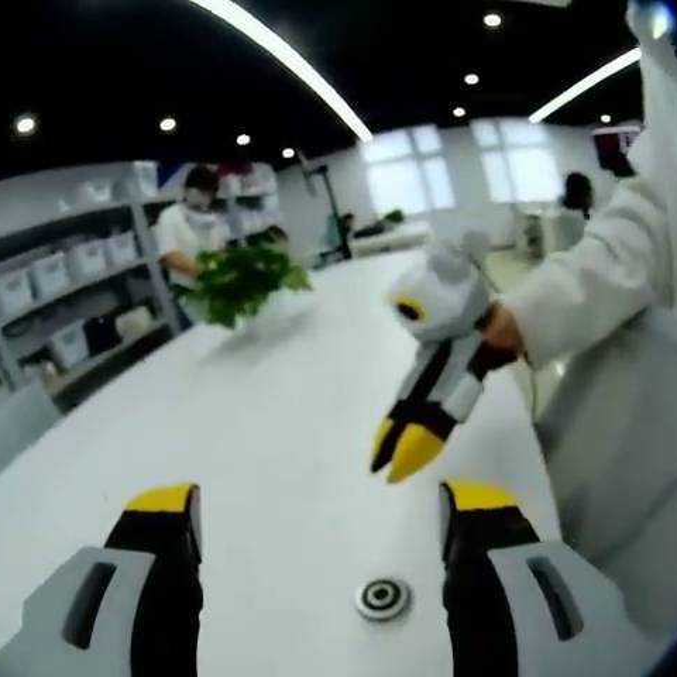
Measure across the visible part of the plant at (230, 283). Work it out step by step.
Physical size ≈ 28.3 cm
Opposite edges: (196, 301), (287, 255)
Apparent size = √((287 - 196)² + (301 - 255)²) = 102 px
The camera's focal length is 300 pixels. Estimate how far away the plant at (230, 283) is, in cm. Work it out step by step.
Depth = focal length × physical size / apparent size = 300 × 28.3 / 102 = 83.2 cm
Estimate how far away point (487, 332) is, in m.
0.212
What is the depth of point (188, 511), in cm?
8.3
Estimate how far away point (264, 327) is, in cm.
86.0
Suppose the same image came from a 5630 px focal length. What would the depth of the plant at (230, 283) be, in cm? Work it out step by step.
Depth = focal length × physical size / apparent size = 5630 × 28.3 / 102 = 1562.0 cm
